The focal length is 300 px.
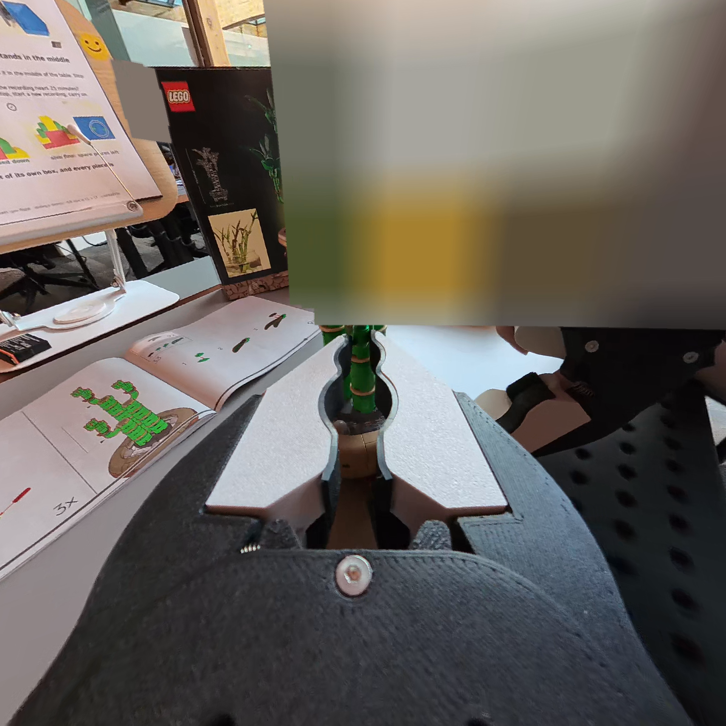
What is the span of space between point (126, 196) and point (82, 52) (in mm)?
151

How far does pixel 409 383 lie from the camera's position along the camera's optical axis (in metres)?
0.100

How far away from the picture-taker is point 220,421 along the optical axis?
0.906ft

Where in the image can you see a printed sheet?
[59,137]

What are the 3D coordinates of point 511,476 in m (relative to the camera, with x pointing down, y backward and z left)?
(0.026, -0.070, -0.034)

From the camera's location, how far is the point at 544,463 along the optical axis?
0.204m

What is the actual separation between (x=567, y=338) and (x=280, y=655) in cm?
17.0

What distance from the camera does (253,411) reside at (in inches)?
3.50

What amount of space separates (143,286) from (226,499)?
60.2 cm

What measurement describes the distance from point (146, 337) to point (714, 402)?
0.569 meters

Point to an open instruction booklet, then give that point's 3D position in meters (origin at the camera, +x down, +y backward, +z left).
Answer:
[118,412], at (0.046, -0.281, 0.226)

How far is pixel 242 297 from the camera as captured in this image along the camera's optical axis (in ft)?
1.561

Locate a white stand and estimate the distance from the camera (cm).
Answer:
[118, 302], 47.8 cm

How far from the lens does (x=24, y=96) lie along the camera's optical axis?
319 mm

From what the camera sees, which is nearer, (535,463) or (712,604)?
(535,463)

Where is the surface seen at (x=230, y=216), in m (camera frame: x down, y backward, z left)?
(-0.199, -0.415, 0.180)

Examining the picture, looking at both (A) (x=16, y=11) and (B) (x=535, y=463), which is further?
(A) (x=16, y=11)

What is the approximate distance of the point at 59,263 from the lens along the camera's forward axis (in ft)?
7.605

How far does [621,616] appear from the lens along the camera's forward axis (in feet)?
0.159

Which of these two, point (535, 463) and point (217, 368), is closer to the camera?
point (535, 463)

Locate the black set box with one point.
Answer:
(220, 177)
